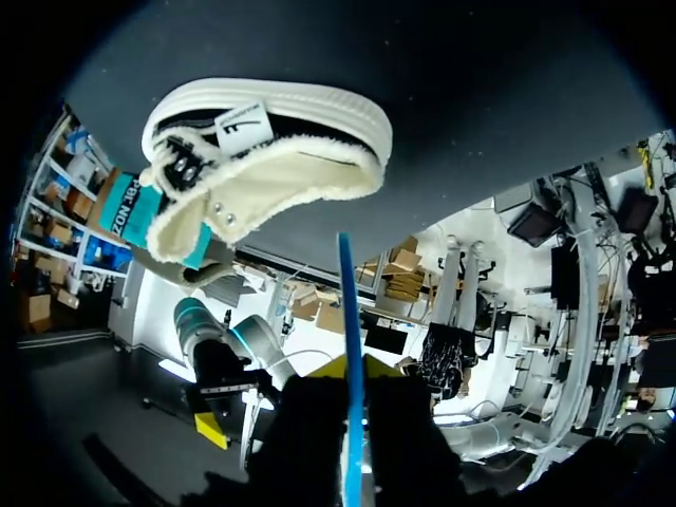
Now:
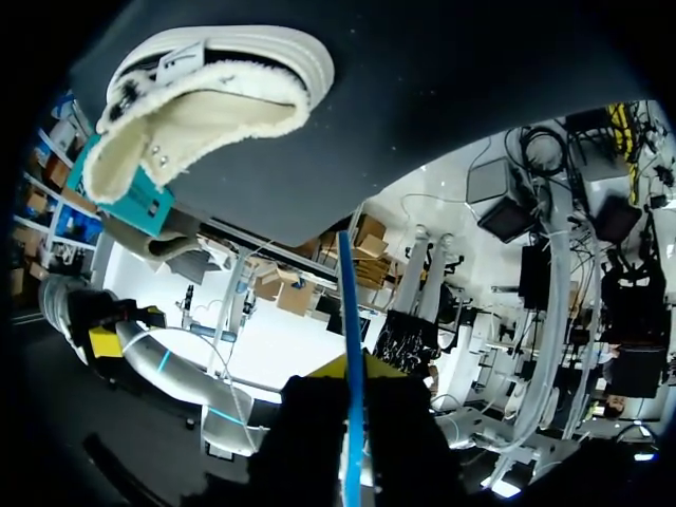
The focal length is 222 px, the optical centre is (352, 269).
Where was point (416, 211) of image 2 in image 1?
[446, 222]
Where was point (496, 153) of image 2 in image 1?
hidden
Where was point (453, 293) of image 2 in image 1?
[487, 299]
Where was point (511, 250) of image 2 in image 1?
[541, 251]
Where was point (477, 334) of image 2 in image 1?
[513, 338]
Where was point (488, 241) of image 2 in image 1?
[518, 244]
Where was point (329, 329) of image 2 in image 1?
[367, 344]
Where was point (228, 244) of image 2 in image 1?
[265, 269]
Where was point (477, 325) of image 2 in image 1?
[513, 329]
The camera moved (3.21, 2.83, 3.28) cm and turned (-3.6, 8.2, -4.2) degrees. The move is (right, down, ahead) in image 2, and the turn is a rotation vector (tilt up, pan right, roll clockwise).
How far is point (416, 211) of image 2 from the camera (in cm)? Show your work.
Match in image 1: (446, 222)
Lens distortion: too large to triangulate
Depth by eye ≈ 167.3 cm
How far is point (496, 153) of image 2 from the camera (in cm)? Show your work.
Match in image 1: hidden, so can't triangulate
Depth by eye ≈ 70.2 cm
